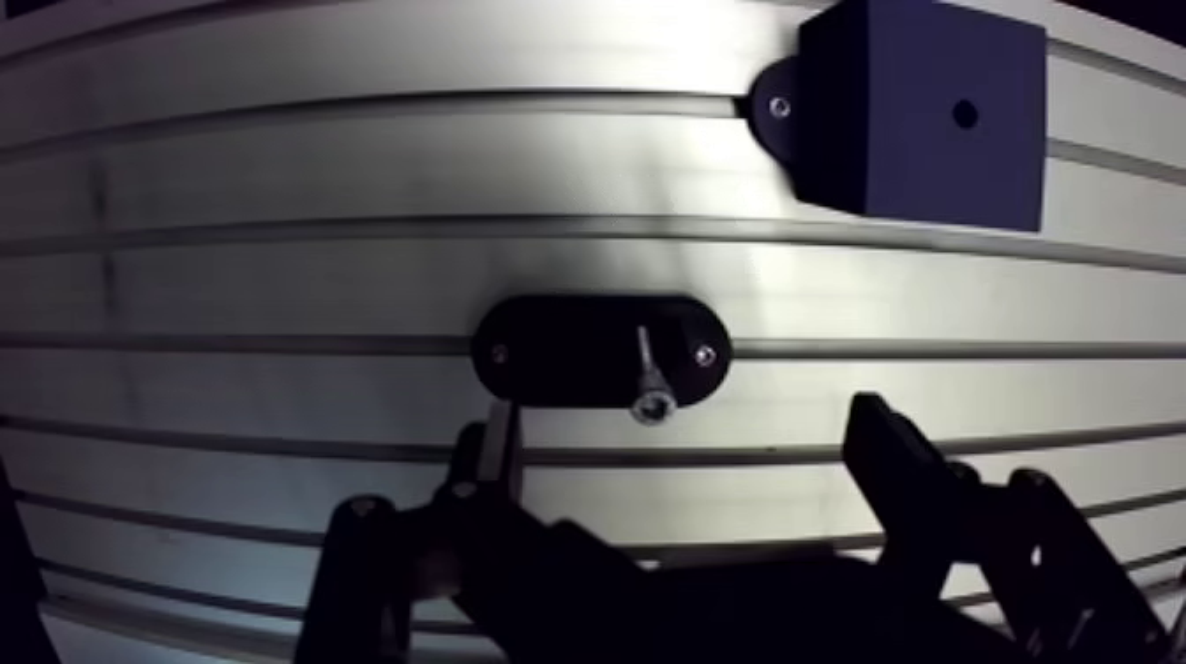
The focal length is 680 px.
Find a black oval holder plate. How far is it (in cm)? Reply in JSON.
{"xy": [553, 347], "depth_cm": 26.4}
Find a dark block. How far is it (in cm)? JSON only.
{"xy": [920, 96], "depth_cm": 18.4}
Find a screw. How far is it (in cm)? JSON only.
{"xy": [780, 106], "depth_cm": 24.4}
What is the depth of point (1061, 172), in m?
0.25
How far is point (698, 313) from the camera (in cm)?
26.7
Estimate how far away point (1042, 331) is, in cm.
27.4
